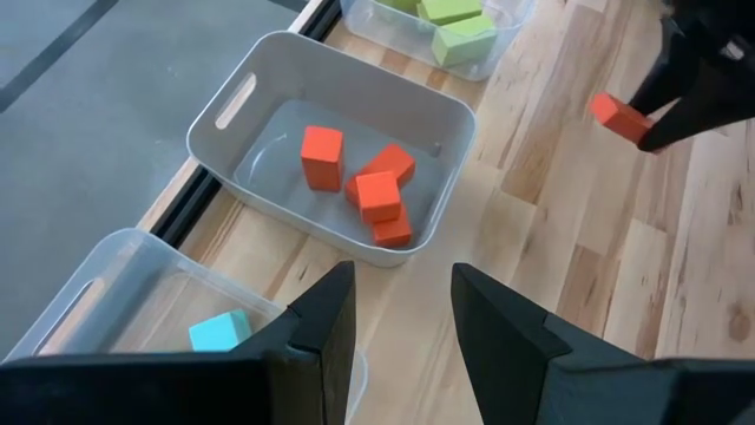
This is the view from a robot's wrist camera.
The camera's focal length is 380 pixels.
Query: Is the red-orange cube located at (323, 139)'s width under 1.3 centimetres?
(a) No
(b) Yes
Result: a
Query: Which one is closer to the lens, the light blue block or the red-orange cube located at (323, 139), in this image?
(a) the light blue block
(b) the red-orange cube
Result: a
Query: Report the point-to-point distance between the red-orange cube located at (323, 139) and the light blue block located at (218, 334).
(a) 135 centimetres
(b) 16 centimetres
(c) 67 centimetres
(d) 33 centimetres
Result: b
